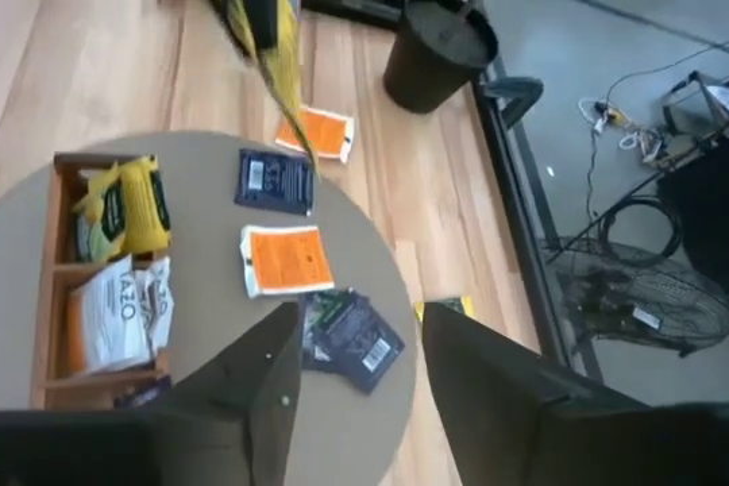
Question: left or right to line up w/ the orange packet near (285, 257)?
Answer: left

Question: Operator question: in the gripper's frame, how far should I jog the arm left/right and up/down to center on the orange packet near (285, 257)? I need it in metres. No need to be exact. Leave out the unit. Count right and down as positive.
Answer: [-0.05, 0.09]

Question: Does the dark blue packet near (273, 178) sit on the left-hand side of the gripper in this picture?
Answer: Yes.

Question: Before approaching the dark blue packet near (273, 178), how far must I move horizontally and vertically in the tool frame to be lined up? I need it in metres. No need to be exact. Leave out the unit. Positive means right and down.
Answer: [-0.06, 0.03]

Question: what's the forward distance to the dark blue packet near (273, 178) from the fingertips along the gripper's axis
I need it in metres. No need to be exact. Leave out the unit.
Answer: 0.33

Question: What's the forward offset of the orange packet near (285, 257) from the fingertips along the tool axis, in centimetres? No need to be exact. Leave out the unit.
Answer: 27

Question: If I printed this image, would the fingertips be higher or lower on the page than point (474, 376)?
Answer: Higher.

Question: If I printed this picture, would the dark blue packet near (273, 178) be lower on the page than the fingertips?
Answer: No.

